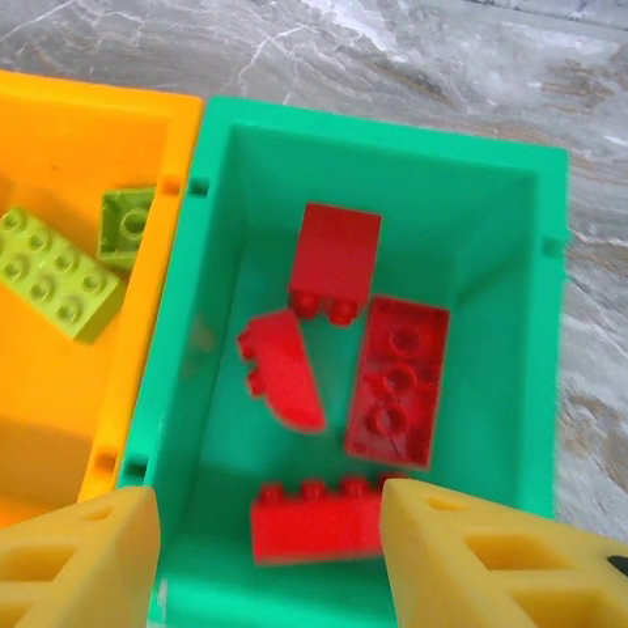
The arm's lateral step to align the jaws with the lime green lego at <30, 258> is 10.2 cm to the left.
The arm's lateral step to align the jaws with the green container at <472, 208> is 7.5 cm to the right.
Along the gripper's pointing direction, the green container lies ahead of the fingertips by 11.2 cm.
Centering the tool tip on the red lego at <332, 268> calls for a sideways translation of 2.7 cm to the right.
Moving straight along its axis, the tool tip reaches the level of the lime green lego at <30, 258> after 14.3 cm.
